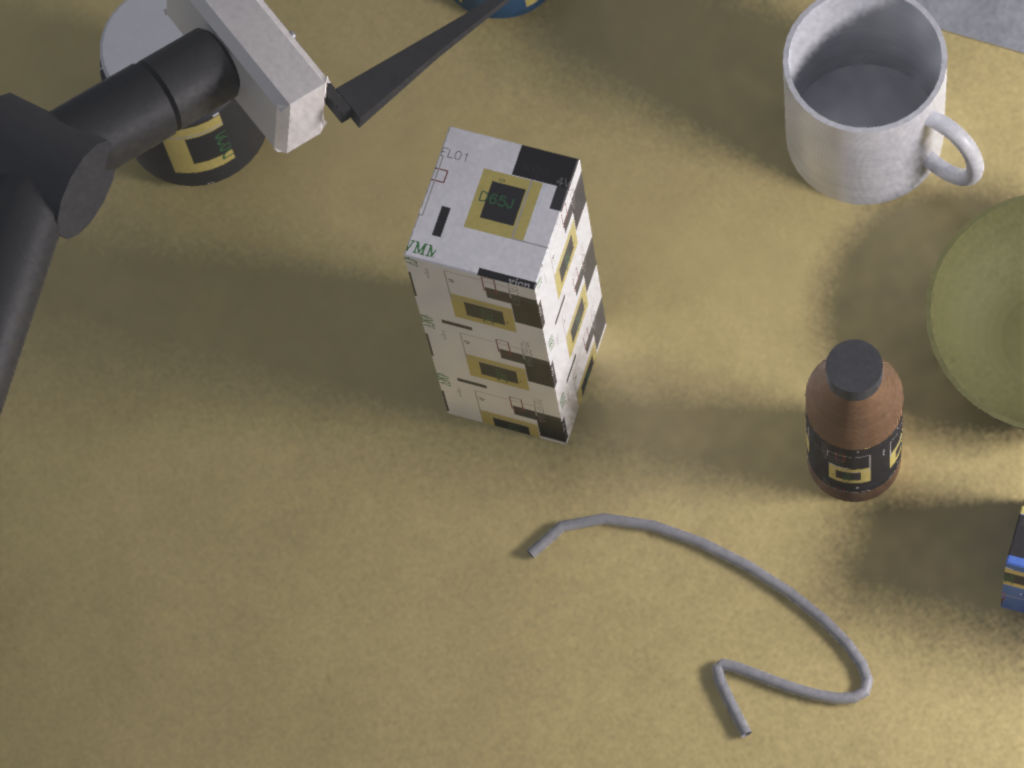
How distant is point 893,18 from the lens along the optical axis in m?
2.082

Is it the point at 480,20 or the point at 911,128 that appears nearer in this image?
the point at 480,20

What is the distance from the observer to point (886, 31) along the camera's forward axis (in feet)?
6.891

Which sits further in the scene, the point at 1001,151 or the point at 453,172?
the point at 1001,151

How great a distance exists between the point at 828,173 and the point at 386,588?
0.344 meters

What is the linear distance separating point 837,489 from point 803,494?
2.5 centimetres

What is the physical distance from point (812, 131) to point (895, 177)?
0.215ft

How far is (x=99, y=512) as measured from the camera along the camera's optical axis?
6.844 ft

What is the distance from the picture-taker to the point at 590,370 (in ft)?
6.853

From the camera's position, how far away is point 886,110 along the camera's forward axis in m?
2.132

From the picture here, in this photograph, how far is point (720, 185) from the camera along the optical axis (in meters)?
2.128

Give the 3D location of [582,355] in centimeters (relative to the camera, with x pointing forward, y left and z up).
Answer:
(205.1, -3.9, 1.6)

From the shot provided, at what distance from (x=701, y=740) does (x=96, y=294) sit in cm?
44.3

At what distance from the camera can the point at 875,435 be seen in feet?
6.430

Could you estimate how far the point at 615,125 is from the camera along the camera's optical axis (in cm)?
214.8

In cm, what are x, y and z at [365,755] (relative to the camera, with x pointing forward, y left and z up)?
(202.0, 8.0, -20.4)

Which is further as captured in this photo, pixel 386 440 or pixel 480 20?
pixel 386 440
